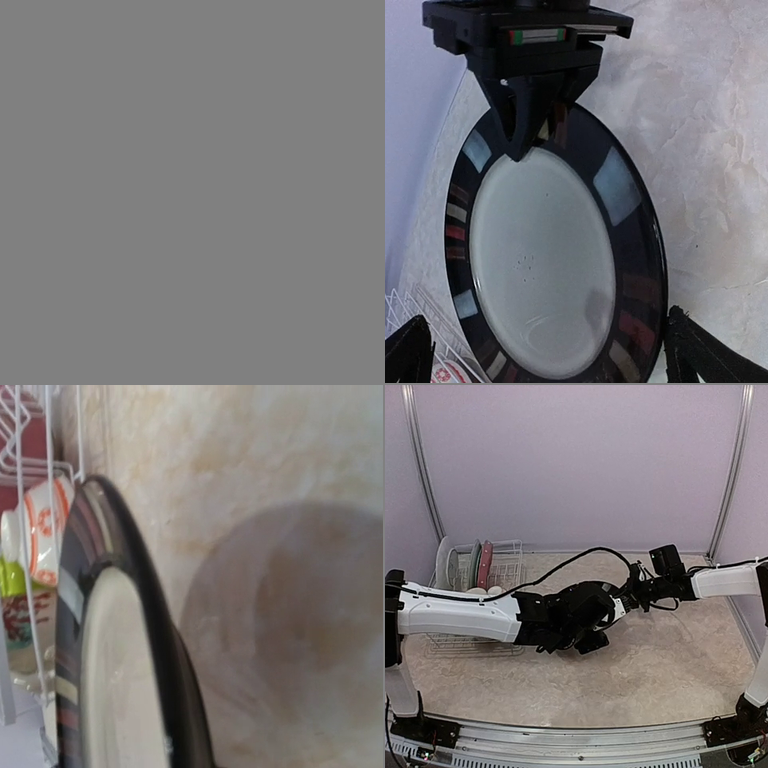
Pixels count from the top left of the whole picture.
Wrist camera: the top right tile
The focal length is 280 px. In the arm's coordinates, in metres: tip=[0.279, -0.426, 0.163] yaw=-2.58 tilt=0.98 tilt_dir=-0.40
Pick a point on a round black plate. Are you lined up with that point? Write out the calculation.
Round black plate: at (542, 271)
Where the gripper would land if lowered straight down: (610, 313)
Offset right in the picture ≈ -0.056 m
Offset up in the picture ≈ 0.023 m
Picture right, in the arm's axes = (cos(yaw), sin(yaw)) = (cos(-2.58), sin(-2.58)) = (-0.846, -0.533)
Picture up, in the arm's axes = (-sin(yaw), cos(yaw)) = (0.533, -0.846)
Move = offset right · picture right + offset up · picture up = -0.056 · (-0.846, -0.533) + 0.023 · (0.533, -0.846) = (0.060, 0.010) m
Target = tip + move = (0.279, -0.426) + (0.060, 0.010) = (0.339, -0.416) m
Length of the move = √(0.060² + 0.010²) = 0.061 m
Lined up (within 0.02 m)? 0.061 ≥ 0.02, so no
